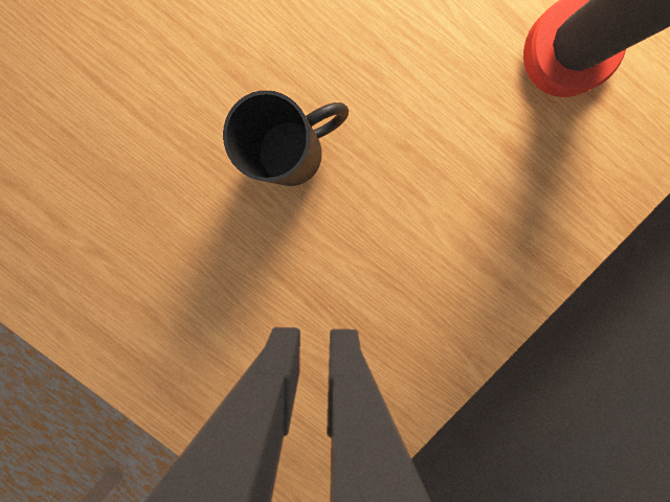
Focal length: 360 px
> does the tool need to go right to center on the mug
nope
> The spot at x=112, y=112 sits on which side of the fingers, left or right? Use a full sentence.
From the hand's current position, the spot at x=112, y=112 is to the left.
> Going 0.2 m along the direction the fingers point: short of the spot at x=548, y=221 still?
yep
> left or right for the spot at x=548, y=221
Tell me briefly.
The spot at x=548, y=221 lies to the gripper's right.
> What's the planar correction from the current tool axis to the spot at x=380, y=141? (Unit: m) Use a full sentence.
To face the spot at x=380, y=141 head-on, the hand should translate 0.056 m right and 0.099 m up.
